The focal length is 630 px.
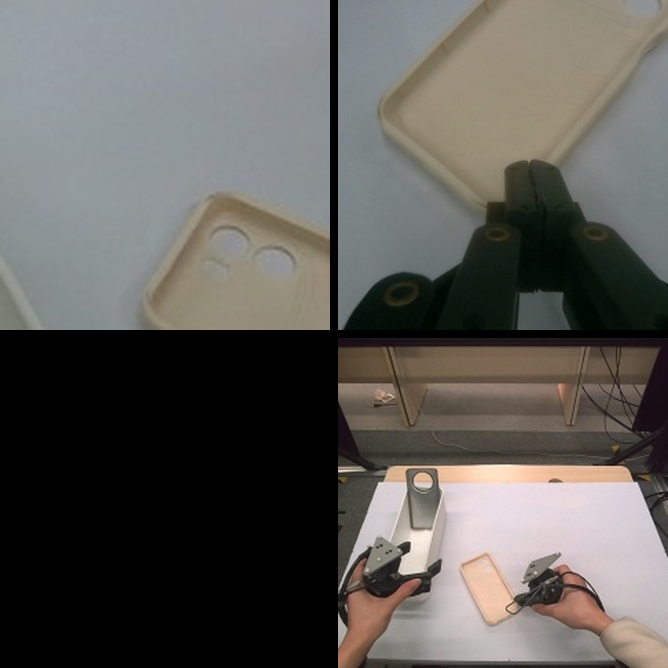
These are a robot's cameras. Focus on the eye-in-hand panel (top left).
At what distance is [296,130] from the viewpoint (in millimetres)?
349

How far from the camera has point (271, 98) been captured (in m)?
0.368

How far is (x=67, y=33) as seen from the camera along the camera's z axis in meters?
0.394

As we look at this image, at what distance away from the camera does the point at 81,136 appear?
0.325 metres

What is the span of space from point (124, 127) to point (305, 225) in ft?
0.347

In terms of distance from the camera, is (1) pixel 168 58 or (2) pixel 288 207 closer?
(2) pixel 288 207

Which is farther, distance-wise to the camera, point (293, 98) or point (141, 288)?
point (293, 98)

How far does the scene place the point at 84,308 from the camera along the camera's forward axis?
0.830 feet

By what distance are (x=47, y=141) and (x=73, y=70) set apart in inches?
2.55

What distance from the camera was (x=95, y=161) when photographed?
0.314 meters

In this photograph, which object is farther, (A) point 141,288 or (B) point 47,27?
(B) point 47,27

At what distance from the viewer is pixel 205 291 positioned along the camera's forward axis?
0.872 ft

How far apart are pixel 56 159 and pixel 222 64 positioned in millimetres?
130

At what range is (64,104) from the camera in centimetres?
34.3

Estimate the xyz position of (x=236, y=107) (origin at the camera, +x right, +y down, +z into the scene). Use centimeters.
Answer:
(3.9, -3.2, 35.8)

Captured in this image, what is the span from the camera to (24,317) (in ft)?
0.458

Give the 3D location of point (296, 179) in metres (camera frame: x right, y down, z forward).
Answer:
(0.065, 0.007, 0.322)

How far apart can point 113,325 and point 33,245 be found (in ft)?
0.171

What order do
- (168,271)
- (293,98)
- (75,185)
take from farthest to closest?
(293,98) > (75,185) > (168,271)

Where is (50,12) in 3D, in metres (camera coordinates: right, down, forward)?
(-0.077, -0.102, 0.408)

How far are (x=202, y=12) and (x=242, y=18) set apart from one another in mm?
27

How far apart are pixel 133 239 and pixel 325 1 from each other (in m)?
0.260

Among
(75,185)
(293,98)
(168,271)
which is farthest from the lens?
(293,98)
